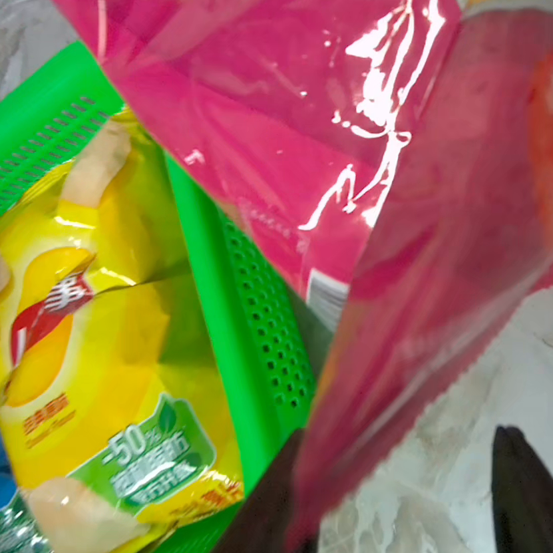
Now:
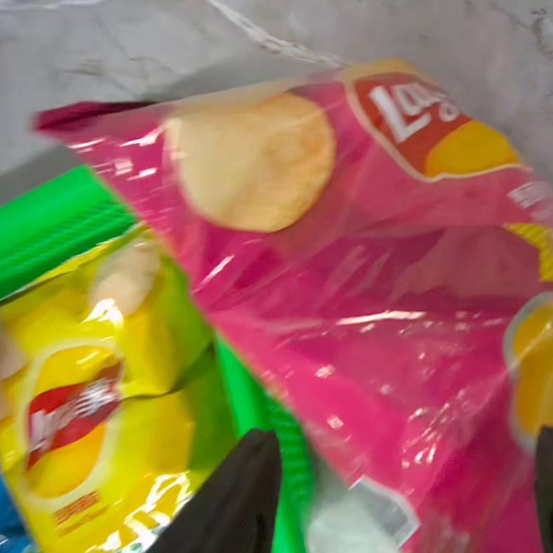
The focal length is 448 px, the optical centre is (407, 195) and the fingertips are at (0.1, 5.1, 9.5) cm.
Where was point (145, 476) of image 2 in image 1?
[114, 373]
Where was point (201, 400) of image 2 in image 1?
[178, 296]
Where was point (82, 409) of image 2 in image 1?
[51, 305]
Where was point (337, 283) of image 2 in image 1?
[254, 4]
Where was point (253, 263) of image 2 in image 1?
[160, 13]
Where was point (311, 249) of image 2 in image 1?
out of view
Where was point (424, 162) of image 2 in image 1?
out of view
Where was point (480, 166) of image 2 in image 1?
out of view
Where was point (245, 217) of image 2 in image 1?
out of view
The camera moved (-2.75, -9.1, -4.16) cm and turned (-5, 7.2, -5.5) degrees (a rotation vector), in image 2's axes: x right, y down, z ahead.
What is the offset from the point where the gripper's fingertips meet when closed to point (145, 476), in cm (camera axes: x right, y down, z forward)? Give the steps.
Match in image 1: (114, 373)
Lens distortion: small
Corrected for the turn = (114, 373) rotated by (5, -7.2, 5.5) degrees = (21, 311)
Disparity in y = 311 - 476 = -165 px
Pixels from centre = 311 - 195 = 116 px
Depth = (focal length · move down - pixels from centre · move ahead) / disparity = (448 · (-9.1) - 116 · (-4.16)) / (-165) = (-4076.8 - (-482.56)) / (-165) = -3594.24 / (-165) = 21.8 cm
Right of the camera ≈ -12.8 cm
Down from the camera ≈ 12.8 cm
From the fingertips = (right, down, depth) - fingertips = (-12.8, 12.8, 21.8) - (0.1, 5.1, 9.5) = (-12.9, 7.7, 12.3) cm
Would the fingertips close on that exact spot? no
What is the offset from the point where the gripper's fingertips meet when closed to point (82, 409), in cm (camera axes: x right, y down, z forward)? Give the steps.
Match in image 1: (51, 305)
Lens distortion: small
Corrected for the turn = (51, 305) rotated by (5, -7.2, 5.5) degrees = (-53, 234)
Disparity in y = 234 - 409 = -175 px
Pixels from centre = 234 - 195 = 39 px
Depth = (focal length · move down - pixels from centre · move ahead) / disparity = (448 · (-9.1) - 39 · (-4.16)) / (-175) = (-4076.8 - (-162.24)) / (-175) = -3914.56 / (-175) = 22.4 cm
Right of the camera ≈ -16.3 cm
Down from the camera ≈ 10.0 cm
From the fingertips = (right, down, depth) - fingertips = (-16.3, 10.0, 22.4) - (0.1, 5.1, 9.5) = (-16.4, 4.9, 12.9) cm
Would the fingertips close on that exact spot? no
